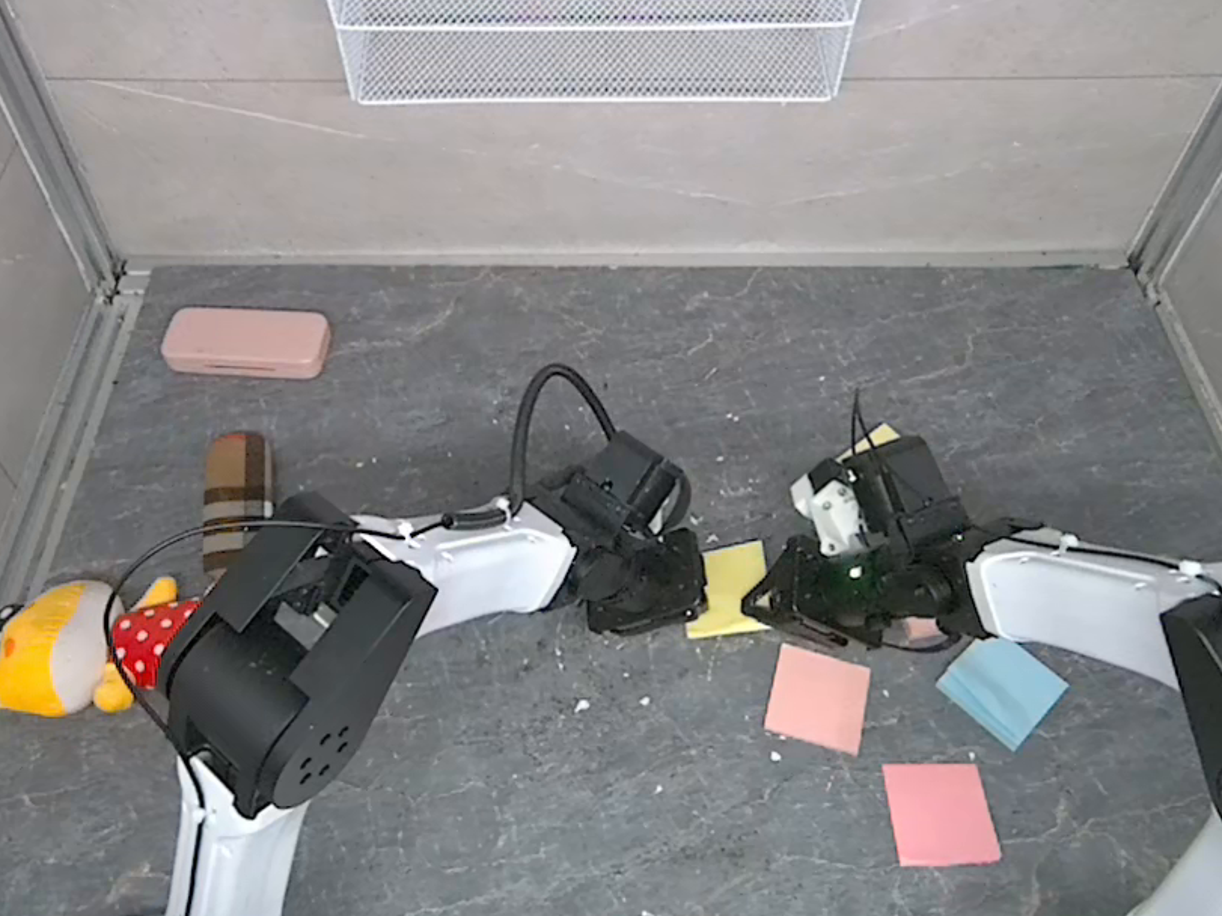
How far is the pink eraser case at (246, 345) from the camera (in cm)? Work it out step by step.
Real size ≈ 17.5 cm
Edges: (161, 345), (330, 345)
Size in the image = 330 - 161 = 169 px
Focal length ≈ 1100 px
Distance from the camera = focal length × real size / size in the image = 1100 × 17.5 / 169 = 113.9 cm
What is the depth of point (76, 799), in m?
0.865
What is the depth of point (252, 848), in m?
0.564
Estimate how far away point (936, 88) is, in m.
1.095
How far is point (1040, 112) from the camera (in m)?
1.121
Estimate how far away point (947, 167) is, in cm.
118.0
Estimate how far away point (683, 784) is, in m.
0.873
